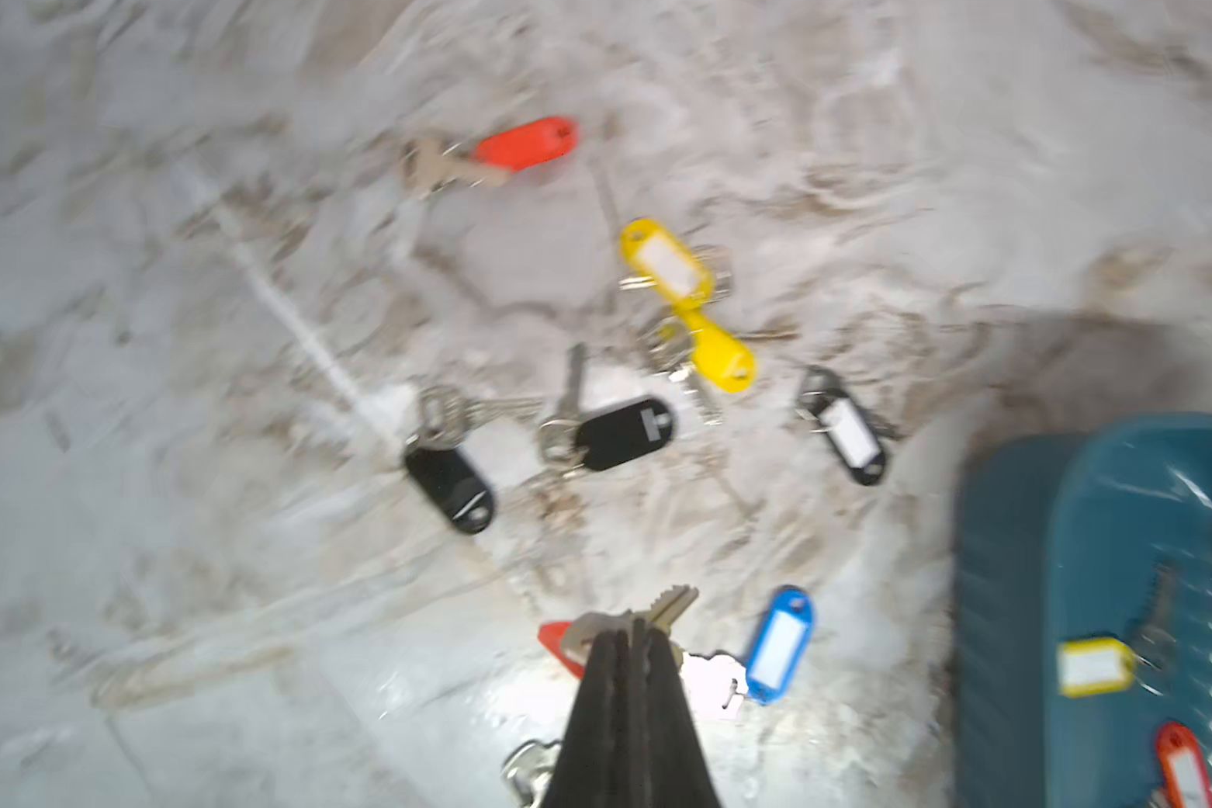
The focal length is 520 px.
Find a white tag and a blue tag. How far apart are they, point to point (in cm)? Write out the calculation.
White tag: pixel (846, 428), depth ≈ 24.5 cm
Blue tag: pixel (784, 635), depth ≈ 23.5 cm
Gap across the image ≈ 9.1 cm
Depth gap = 24.5 - 23.5 = 1.0 cm
Total distance = √(gap across the image² + depth gap²) = √(9.1² + 1.0²) = 9.2 cm
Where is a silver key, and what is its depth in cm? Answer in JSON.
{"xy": [452, 414], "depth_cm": 22.9}
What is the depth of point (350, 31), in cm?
23.7
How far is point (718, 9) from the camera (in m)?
0.26
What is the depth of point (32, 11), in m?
0.22
